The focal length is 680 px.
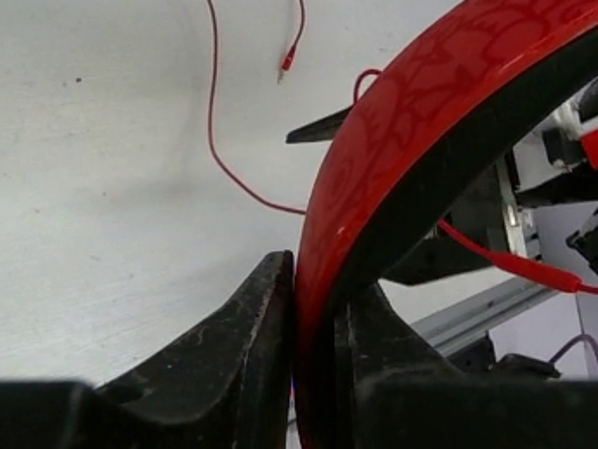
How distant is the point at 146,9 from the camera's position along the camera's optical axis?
570mm

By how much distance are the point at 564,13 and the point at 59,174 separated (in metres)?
0.49

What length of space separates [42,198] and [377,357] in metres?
0.48

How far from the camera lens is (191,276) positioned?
59.1 centimetres

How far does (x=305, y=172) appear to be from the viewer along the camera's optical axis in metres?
0.66

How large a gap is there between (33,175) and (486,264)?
1.112ft

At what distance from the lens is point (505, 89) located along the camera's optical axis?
0.09 m

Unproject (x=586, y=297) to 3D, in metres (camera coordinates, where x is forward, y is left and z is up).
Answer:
(0.913, -0.394, -0.100)

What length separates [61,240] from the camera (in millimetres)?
528

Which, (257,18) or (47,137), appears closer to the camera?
(47,137)

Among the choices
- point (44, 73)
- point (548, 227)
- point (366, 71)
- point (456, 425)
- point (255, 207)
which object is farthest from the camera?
point (548, 227)

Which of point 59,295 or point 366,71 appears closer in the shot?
point 59,295

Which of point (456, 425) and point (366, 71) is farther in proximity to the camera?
point (366, 71)

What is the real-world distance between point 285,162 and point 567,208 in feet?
1.45

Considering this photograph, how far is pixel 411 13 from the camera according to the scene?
756 mm

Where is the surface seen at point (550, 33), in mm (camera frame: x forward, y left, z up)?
(91, -35, 26)

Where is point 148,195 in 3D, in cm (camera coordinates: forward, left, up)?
(56.9, 12.4, 2.5)

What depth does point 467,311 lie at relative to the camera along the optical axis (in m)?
0.80

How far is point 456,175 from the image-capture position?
0.10 m

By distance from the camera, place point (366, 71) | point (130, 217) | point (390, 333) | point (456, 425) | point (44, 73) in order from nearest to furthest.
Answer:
1. point (456, 425)
2. point (390, 333)
3. point (44, 73)
4. point (130, 217)
5. point (366, 71)

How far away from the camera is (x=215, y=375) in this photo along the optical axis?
0.266ft

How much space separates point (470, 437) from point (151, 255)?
0.55 metres

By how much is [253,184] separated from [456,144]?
0.54 meters
